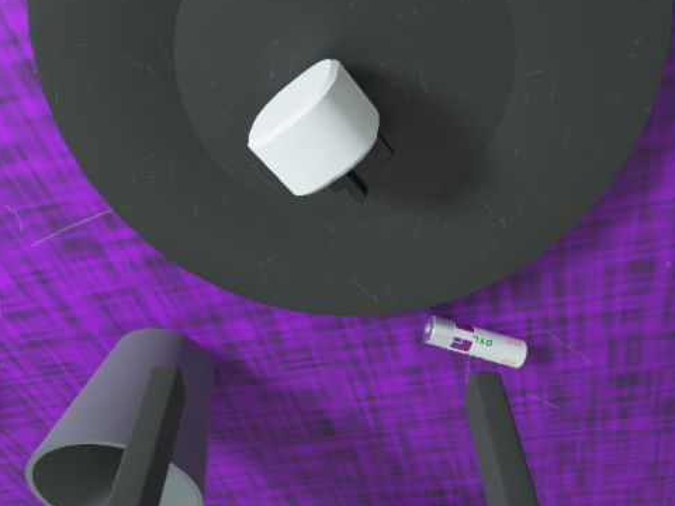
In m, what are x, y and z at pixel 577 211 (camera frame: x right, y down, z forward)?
(0.096, -0.017, 0.233)

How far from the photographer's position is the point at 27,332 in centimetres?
31.7

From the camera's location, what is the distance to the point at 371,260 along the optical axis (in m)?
0.260

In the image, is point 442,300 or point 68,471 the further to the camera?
point 68,471

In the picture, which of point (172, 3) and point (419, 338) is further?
point (419, 338)

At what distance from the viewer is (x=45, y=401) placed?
0.354 metres

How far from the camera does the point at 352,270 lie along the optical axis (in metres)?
0.263

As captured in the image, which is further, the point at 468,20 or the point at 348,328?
the point at 348,328

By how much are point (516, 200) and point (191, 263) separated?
0.143 metres

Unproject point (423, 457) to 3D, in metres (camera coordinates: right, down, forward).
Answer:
(0.055, 0.129, 0.367)

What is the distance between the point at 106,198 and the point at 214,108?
61 mm

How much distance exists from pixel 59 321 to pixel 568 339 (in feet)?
0.879

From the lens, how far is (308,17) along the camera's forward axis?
8.01 inches

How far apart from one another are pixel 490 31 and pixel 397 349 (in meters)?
0.168

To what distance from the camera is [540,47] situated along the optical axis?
0.665 feet

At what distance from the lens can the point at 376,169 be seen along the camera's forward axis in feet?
0.784

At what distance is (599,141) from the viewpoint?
8.49 inches
